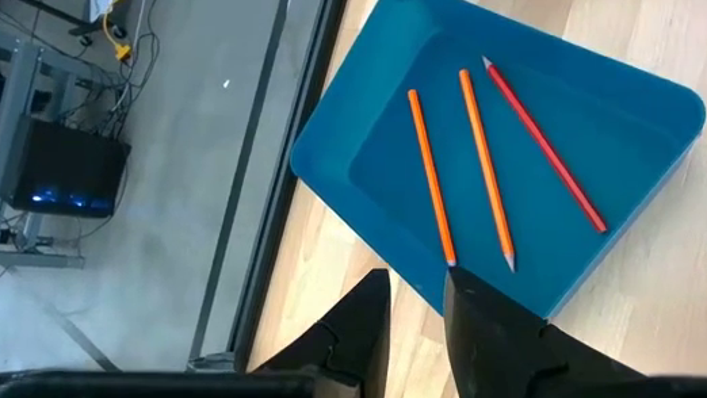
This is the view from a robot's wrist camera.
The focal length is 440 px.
Does the spot at (587,356) appear closer to the camera than the spot at (175,201) in this picture? (Y/N) -> Y
Is the spot at (240,0) less than 3m out from the lens? (Y/N) -> Y
How much farther from the camera is the spot at (62,274) than the spot at (699,118), in meters? No need to be exact. -> about 2.8m
is the spot at (222,157) further away than 3m from cam
(Y/N) -> N
Distance of the spot at (240,0) relative to the spot at (175,201), in meters? No need to be exact. -> about 1.1m
Compute the depth of the spot at (107,77) in camera coordinates. (Unit: meters) No need to be exact. -> about 2.8m
